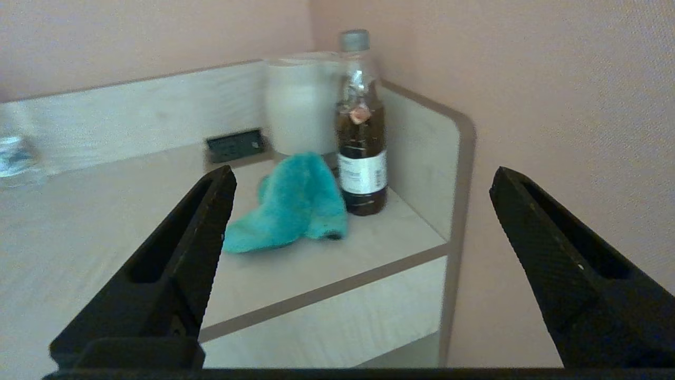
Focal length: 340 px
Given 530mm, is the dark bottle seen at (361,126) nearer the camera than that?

Yes

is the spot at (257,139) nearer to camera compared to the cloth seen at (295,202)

No

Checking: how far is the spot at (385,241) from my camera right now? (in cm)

About 42.6cm

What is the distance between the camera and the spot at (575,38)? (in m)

About 0.231m

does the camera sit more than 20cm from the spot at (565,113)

Yes

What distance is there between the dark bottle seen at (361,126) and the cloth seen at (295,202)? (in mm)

About 125mm

